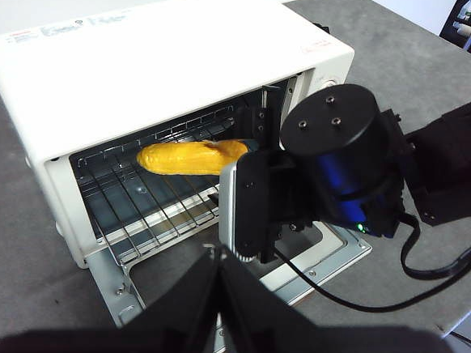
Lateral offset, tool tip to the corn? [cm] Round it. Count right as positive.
-3
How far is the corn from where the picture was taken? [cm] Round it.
39
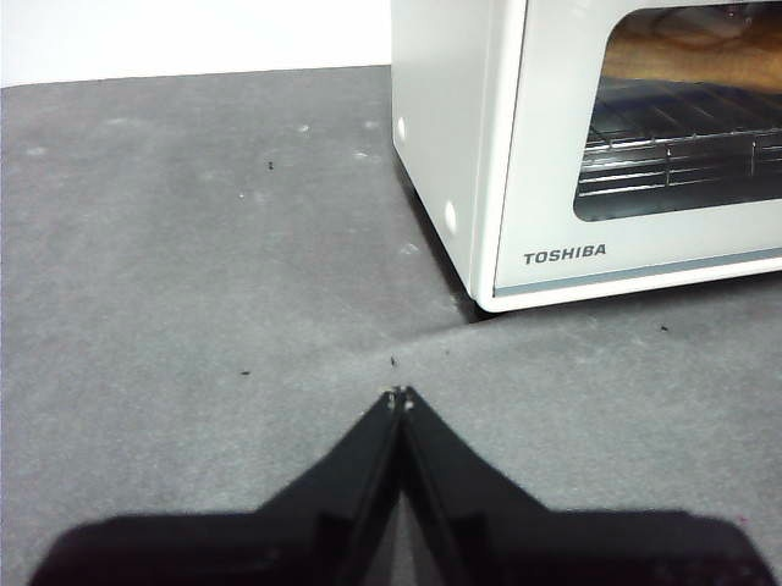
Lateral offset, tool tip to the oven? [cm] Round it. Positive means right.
8
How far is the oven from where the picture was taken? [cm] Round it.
24
